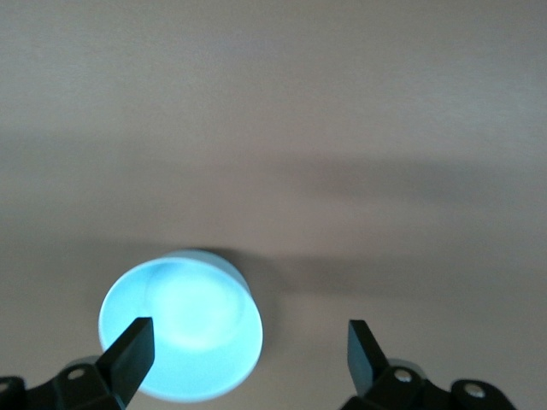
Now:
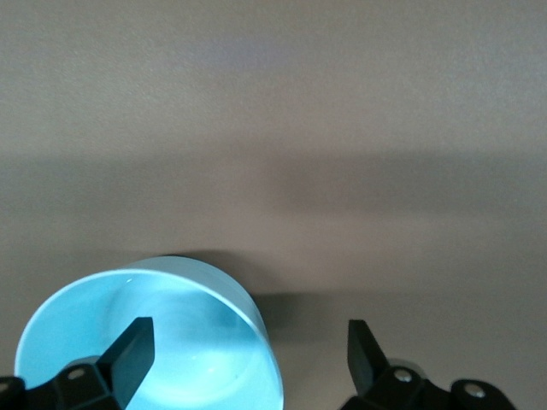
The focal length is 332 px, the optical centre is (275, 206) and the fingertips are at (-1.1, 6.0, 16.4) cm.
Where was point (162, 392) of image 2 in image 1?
[184, 343]
